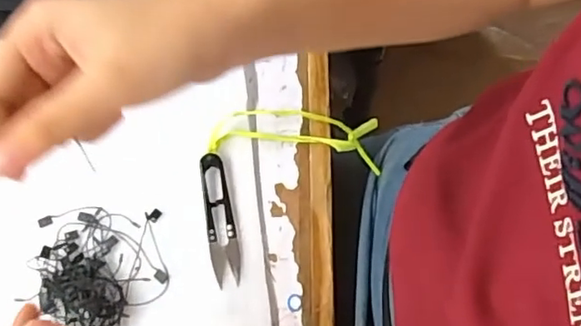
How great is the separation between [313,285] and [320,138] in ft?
0.389

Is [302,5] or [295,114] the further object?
[295,114]

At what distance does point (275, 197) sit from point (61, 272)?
0.174m

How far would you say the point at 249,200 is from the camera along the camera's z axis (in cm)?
45.7

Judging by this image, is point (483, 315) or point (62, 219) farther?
point (62, 219)

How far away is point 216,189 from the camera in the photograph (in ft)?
1.494

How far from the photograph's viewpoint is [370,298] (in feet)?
1.503

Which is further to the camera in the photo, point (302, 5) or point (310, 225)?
point (310, 225)

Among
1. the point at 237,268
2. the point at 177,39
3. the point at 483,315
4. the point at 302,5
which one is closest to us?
the point at 177,39

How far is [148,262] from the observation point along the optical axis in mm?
443

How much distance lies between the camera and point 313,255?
17.52 inches

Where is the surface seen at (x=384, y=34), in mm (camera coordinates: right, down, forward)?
(56, -77, 344)

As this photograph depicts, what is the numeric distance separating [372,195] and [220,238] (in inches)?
5.44

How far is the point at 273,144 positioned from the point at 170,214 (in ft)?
0.329

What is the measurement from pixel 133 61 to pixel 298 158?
251 millimetres

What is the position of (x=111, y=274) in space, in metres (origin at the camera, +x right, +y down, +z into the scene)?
(-0.137, 0.086, 0.441)

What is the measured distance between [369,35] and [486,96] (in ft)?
0.374

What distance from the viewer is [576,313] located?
0.916 feet

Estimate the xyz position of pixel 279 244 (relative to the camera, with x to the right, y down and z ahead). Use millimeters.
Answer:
(-9, 63, 450)

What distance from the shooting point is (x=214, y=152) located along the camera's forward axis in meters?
0.468

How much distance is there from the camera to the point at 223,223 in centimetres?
44.8

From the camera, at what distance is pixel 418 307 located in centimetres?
34.7

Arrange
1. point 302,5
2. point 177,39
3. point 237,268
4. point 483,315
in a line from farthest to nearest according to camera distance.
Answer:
point 237,268, point 483,315, point 302,5, point 177,39
